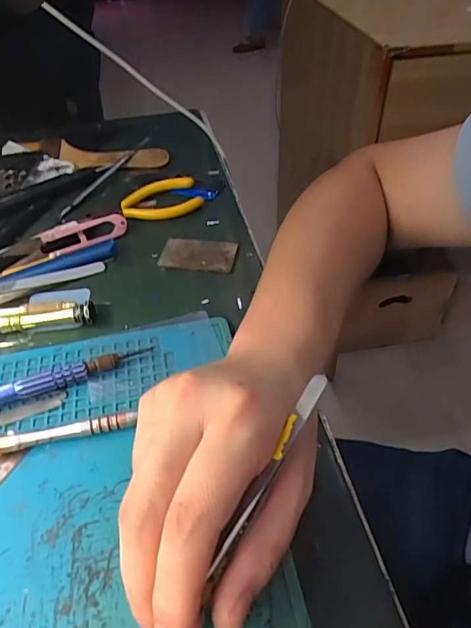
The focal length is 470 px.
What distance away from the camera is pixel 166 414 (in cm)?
18.4

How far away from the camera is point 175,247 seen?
37.8 centimetres

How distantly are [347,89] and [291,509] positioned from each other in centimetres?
95.2

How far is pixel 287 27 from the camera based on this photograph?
875 millimetres

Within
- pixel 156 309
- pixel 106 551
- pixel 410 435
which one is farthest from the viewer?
pixel 410 435

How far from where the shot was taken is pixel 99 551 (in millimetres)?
220

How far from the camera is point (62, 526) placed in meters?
0.23

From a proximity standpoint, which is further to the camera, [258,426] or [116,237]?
[116,237]

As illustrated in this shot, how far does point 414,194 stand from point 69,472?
29.9 centimetres

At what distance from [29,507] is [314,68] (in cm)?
89.5

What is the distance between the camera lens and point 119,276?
0.36 metres

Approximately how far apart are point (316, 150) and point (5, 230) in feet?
2.56

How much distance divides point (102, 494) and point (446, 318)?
1195mm

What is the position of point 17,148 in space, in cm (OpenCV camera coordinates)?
(-22.6, -17.1, 48.3)

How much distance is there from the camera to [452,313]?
1243 mm

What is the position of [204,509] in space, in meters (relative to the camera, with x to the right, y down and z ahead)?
(-0.010, 0.066, 0.157)

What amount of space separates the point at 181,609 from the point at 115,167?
0.41 meters

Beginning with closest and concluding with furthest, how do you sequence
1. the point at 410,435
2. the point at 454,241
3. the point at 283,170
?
the point at 454,241
the point at 283,170
the point at 410,435

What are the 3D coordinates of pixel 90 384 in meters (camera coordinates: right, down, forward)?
(-0.090, 0.043, 0.288)

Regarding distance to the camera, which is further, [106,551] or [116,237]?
[116,237]

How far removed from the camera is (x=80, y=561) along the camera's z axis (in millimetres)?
217

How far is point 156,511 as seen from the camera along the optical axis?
0.542 ft

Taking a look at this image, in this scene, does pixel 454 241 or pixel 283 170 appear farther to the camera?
pixel 283 170
